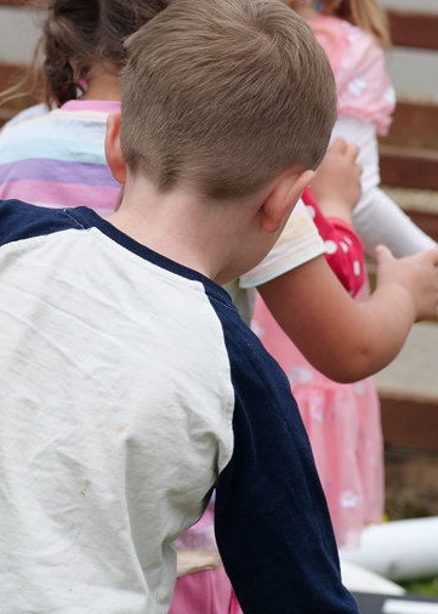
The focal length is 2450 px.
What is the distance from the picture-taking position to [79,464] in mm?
2344

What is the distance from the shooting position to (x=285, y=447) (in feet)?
8.11

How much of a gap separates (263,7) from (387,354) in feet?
2.95

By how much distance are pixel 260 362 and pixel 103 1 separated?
94 centimetres

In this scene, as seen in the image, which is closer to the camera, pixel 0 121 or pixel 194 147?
pixel 194 147

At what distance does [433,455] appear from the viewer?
303 inches

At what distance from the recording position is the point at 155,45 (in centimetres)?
255

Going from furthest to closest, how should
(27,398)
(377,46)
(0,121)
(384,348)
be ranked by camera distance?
(0,121), (377,46), (384,348), (27,398)

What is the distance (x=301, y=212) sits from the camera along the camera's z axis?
3185 millimetres

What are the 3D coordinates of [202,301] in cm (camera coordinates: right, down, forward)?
(-2, -1, 243)

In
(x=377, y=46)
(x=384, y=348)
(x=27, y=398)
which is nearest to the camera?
(x=27, y=398)

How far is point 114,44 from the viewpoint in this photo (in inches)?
129

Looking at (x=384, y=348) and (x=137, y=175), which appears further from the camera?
(x=384, y=348)

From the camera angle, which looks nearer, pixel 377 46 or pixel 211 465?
pixel 211 465

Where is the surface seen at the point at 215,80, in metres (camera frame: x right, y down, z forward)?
(0.00, -0.23, 2.46)

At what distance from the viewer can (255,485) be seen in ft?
8.07

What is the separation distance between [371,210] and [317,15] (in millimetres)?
529

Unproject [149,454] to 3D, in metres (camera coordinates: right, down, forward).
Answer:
(-0.07, 0.14, 2.37)

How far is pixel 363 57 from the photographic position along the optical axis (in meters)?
5.17

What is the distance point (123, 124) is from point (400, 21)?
6.09 metres

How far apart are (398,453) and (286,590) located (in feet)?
17.1

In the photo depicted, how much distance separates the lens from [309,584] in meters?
2.49

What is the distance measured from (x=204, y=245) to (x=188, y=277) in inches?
3.7
